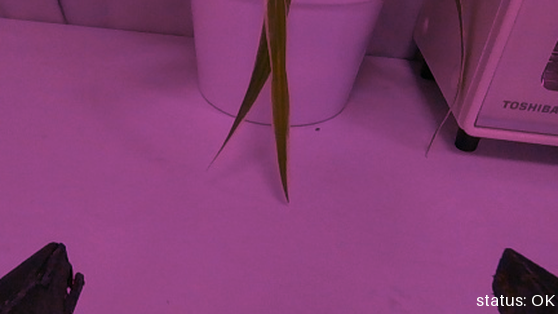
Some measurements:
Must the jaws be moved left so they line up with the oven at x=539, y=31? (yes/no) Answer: no
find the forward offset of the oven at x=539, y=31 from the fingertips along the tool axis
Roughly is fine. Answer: ~26 centimeters
